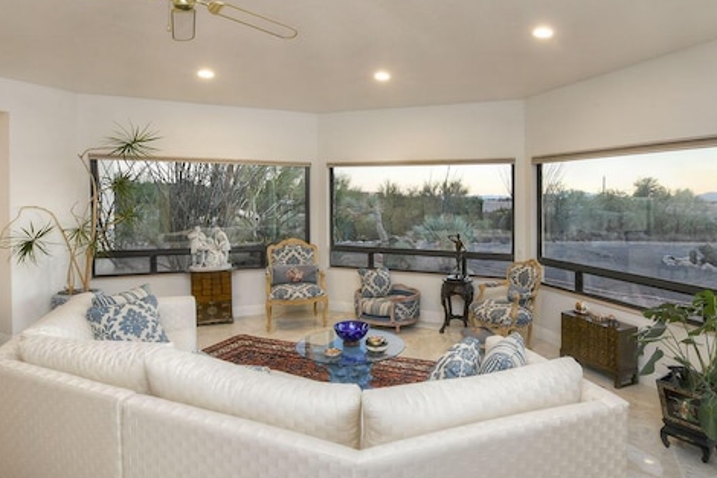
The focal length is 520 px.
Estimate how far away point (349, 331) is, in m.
3.818
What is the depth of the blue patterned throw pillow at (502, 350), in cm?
226.6
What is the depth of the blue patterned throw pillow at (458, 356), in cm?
227.3
